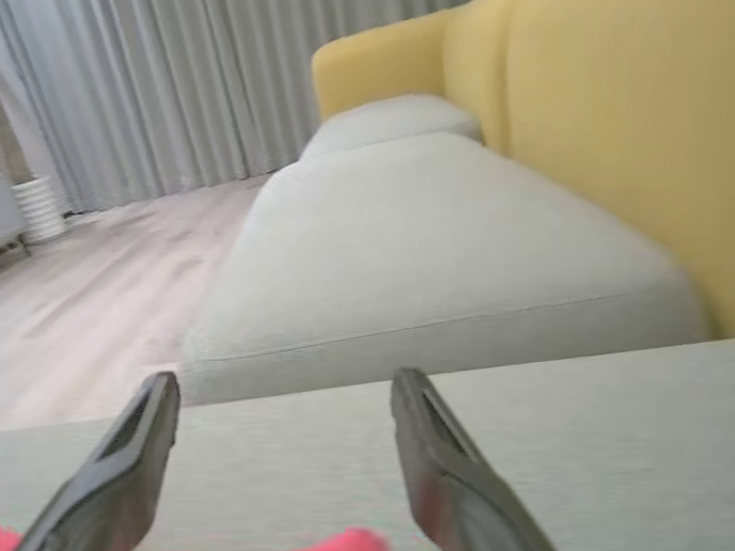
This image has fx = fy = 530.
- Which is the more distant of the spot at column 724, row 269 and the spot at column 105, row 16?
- the spot at column 105, row 16
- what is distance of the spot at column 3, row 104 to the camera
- 3.09 metres
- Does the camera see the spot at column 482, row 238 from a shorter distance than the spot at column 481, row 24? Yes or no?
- yes
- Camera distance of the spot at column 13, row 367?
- 1.38 metres
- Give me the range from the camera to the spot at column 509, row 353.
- 0.53 metres
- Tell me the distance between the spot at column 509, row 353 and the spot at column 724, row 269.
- 0.22 metres
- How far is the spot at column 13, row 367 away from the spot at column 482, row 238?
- 1.42 metres
